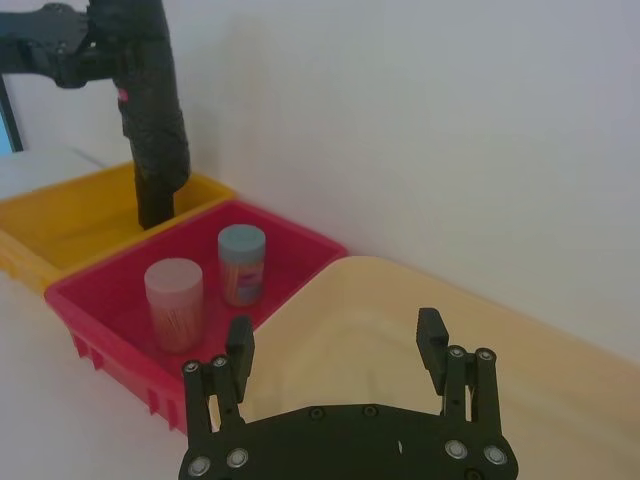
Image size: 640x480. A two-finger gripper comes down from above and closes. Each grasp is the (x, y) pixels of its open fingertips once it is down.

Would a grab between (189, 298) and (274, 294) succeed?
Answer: No

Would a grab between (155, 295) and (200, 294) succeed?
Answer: No

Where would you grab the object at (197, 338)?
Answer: [[135, 306], [215, 293]]

